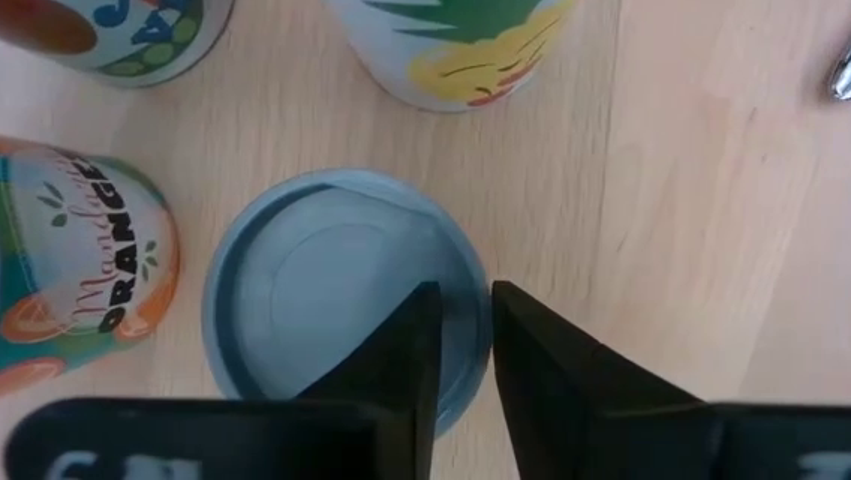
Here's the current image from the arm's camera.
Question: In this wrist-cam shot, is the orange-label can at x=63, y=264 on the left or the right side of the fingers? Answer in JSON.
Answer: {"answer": "left"}

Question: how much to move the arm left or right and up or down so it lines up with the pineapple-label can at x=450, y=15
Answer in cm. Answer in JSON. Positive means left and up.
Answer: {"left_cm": 0.5, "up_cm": 5.9}

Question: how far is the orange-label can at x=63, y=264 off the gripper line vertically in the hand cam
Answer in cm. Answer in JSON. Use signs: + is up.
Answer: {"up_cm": 1.2}

